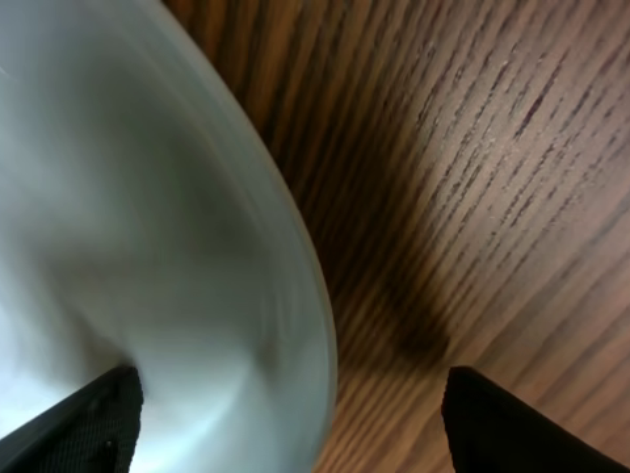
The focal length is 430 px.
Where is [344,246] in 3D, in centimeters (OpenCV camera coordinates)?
(0.6, 0.2, 8.3)

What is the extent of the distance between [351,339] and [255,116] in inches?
2.12

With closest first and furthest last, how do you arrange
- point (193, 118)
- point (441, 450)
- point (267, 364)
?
point (193, 118)
point (267, 364)
point (441, 450)

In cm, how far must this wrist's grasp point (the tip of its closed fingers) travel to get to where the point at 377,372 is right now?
2.3

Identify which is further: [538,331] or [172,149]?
[538,331]

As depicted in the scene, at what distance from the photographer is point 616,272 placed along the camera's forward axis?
91 mm

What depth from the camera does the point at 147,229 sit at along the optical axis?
7.8cm

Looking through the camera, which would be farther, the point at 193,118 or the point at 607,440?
the point at 607,440

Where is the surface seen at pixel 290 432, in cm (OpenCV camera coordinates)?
(-0.6, 4.9, 10.7)

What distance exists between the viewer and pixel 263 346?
94 mm

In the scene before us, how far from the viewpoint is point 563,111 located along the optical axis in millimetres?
72

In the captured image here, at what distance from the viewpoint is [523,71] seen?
0.066 metres

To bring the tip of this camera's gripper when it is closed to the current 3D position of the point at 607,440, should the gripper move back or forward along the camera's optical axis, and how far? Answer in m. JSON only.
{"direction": "forward", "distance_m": 0.030}

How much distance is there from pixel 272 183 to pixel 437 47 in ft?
0.110

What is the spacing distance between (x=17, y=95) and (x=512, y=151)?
82 millimetres

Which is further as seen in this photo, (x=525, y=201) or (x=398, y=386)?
(x=398, y=386)

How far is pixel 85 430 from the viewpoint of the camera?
0.228ft

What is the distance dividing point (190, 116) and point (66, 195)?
2.8 centimetres

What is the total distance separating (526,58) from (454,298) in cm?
4.8

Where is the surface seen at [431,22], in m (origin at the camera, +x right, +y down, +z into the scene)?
(0.017, -0.031, 0.063)

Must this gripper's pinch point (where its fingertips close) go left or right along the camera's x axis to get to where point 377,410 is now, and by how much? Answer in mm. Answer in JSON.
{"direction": "right", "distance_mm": 23}

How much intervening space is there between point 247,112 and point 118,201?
0.029 m

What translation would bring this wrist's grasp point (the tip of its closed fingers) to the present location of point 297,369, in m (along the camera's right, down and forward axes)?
(0.003, -0.004, 0.003)

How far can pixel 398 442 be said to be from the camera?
0.390ft

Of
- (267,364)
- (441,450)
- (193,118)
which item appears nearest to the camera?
(193,118)

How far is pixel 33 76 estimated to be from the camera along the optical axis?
6.4 centimetres

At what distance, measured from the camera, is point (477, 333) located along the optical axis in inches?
3.85
